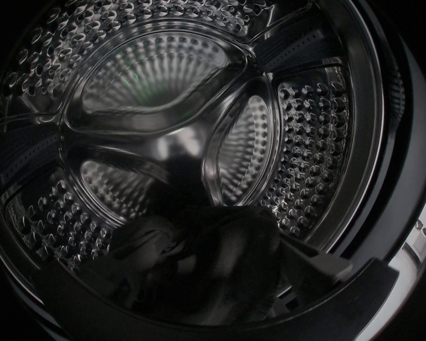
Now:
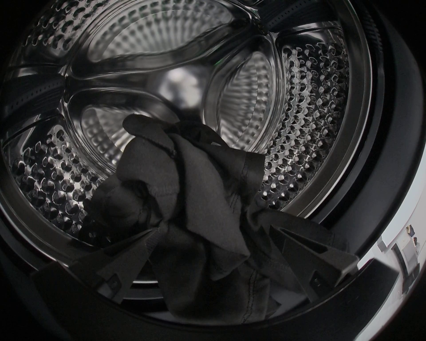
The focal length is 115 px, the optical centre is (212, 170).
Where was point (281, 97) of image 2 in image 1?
[278, 141]
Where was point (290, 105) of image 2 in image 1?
[288, 148]
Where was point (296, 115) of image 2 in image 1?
[295, 158]
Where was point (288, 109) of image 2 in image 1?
[287, 152]
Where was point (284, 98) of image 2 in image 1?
[282, 141]
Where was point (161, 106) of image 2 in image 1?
[160, 168]
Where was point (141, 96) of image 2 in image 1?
[139, 158]
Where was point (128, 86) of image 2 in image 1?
[126, 146]
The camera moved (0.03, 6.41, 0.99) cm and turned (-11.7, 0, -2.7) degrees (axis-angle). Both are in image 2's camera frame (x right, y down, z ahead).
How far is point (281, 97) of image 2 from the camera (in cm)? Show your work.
Match in image 1: (278, 141)
Lens distortion: too large to triangulate
Depth ≈ 23.3 cm
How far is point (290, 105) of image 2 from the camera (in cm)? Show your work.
Match in image 1: (288, 148)
Lens distortion: too large to triangulate
Depth ≈ 22.8 cm
